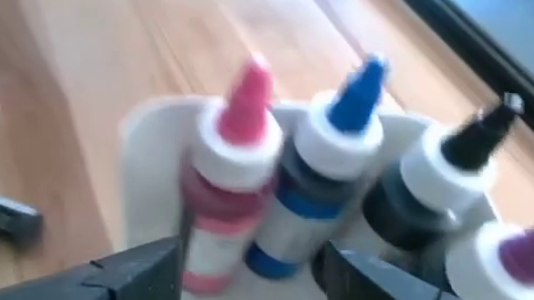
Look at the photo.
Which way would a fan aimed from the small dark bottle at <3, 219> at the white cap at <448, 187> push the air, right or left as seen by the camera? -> right
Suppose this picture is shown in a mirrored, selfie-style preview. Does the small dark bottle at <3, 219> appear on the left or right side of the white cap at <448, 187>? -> right
